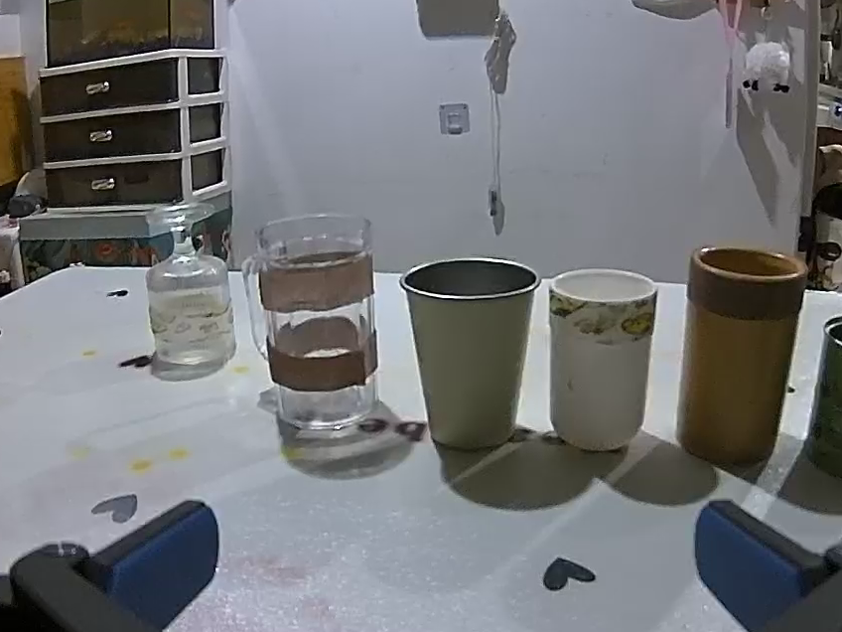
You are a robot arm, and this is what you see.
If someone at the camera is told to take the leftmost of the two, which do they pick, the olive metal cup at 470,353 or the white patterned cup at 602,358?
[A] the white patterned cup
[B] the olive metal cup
[B] the olive metal cup
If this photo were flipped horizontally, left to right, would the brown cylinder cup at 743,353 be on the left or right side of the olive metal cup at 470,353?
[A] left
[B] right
[A] left
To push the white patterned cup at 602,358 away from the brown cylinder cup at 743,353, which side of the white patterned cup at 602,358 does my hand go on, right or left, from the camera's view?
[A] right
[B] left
[A] right
